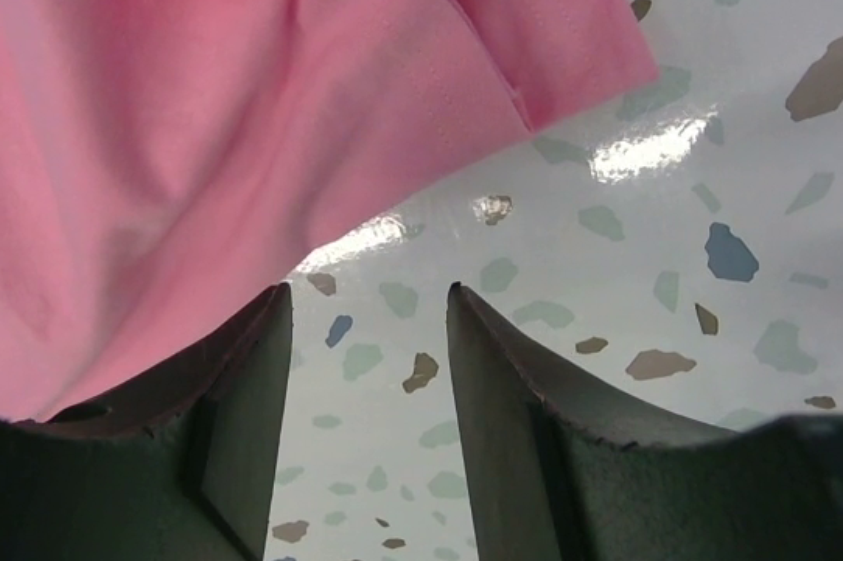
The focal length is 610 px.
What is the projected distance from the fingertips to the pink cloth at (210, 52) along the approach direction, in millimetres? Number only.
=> 62
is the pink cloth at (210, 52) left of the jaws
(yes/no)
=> yes
